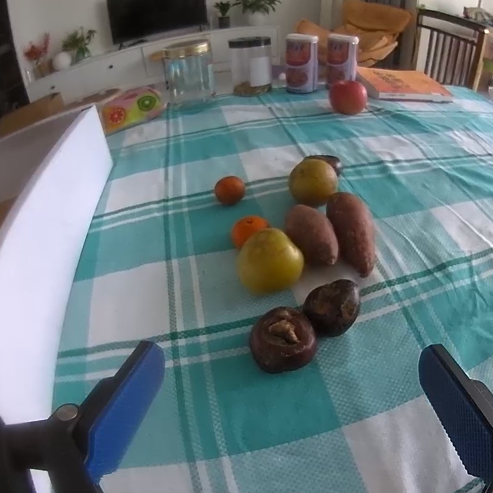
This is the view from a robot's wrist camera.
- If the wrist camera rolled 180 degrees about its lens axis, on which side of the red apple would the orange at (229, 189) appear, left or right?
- right
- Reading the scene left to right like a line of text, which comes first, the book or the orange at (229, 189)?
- the orange
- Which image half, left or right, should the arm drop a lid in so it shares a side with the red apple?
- right
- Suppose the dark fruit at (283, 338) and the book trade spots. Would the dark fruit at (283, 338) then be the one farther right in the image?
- yes
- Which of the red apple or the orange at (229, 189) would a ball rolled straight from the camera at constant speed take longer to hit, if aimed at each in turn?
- the red apple
